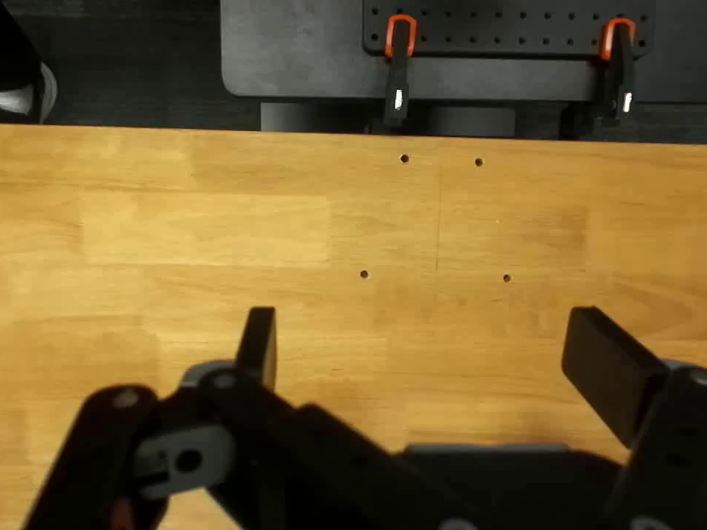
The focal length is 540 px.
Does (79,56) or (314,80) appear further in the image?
(79,56)

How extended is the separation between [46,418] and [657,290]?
2.309ft

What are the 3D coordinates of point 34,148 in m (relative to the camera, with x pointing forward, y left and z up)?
(0.563, 0.340, 0.125)

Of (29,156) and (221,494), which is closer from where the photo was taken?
(221,494)

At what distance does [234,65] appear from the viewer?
61.9cm

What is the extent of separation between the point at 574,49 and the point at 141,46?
43.37 inches

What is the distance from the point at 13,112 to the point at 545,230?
1.221m

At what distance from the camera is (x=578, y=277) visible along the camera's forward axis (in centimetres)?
61.9

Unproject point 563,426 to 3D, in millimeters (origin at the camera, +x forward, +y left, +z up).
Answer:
(635, -242, -187)

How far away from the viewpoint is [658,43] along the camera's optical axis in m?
0.627

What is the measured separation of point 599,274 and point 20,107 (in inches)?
49.04

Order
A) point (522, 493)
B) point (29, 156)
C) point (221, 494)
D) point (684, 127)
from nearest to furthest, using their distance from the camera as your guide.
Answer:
point (522, 493), point (221, 494), point (29, 156), point (684, 127)

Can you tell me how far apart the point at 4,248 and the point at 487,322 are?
538 millimetres

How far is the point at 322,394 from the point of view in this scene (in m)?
0.611

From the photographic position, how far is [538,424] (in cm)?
63.2

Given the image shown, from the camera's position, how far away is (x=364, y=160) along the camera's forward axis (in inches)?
23.24

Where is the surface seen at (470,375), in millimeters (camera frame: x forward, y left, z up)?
(621, -132, -126)

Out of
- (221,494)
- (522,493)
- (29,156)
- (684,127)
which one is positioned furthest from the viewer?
(684,127)

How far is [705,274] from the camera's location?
0.630 meters

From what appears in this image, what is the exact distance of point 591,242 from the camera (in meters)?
0.616

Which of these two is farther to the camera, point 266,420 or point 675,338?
point 675,338

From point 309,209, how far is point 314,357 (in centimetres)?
16.6

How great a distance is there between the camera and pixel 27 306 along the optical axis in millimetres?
579
